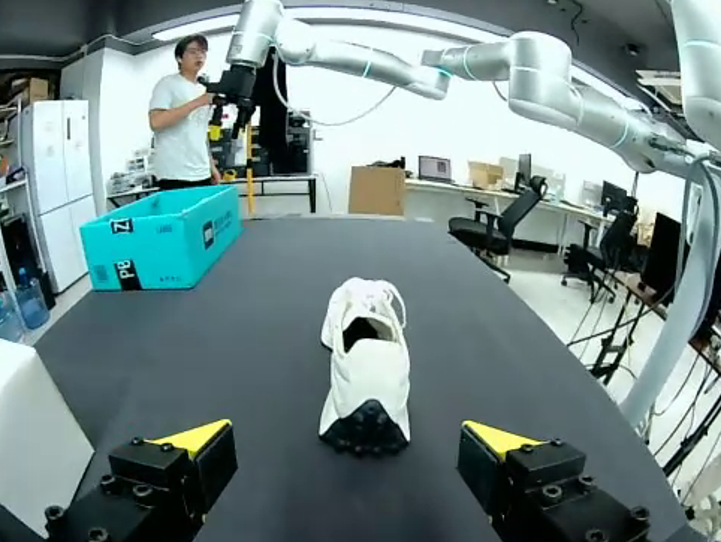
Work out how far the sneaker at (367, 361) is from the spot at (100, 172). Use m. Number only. 3.72
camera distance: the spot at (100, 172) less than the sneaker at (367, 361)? no
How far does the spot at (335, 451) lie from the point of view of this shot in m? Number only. 0.27
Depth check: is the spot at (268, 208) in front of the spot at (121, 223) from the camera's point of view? no
